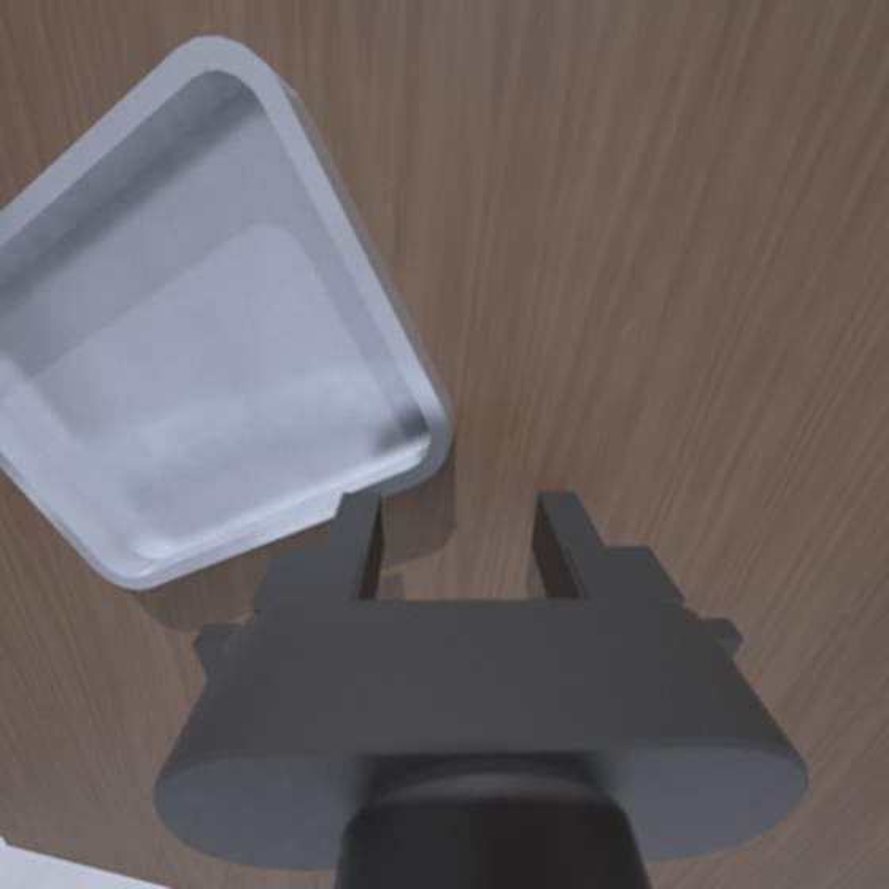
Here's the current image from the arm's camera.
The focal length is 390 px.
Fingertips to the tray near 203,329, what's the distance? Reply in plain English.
The tray near 203,329 lies roughly 10.6 centimeters from the fingertips.
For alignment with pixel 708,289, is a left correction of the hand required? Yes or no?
No.
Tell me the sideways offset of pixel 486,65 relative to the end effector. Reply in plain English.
Centering the tool tip on pixel 486,65 calls for a sideways translation of 0.6 centimeters to the right.
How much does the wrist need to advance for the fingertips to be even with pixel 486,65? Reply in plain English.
The approach-axis offset between the TCP and pixel 486,65 is 2.4 centimeters.
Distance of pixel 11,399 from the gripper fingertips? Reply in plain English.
Measured from the fingertips, pixel 11,399 is 17.8 centimeters away.
